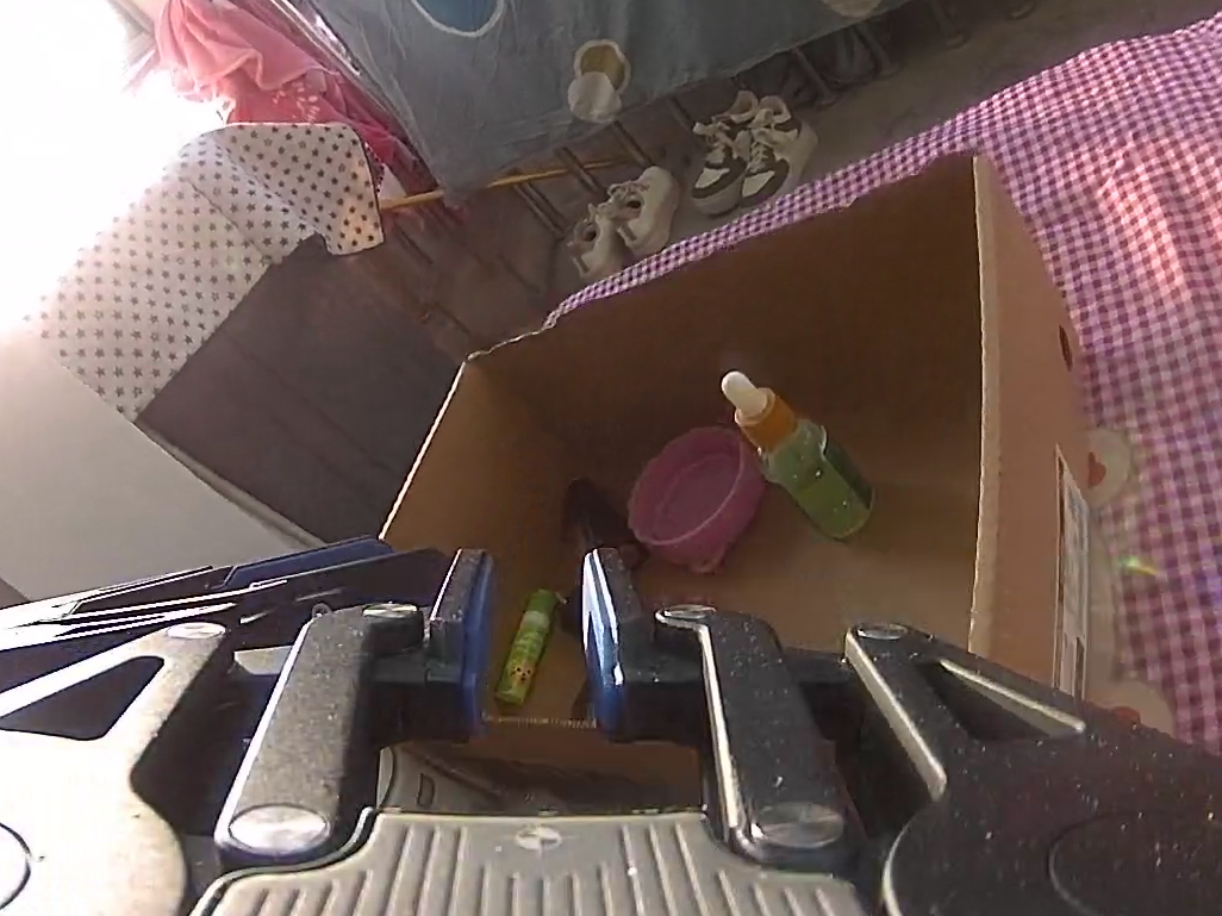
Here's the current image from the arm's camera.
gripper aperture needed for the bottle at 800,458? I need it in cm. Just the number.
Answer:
2.9
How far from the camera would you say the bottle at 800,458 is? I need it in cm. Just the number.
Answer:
33.2
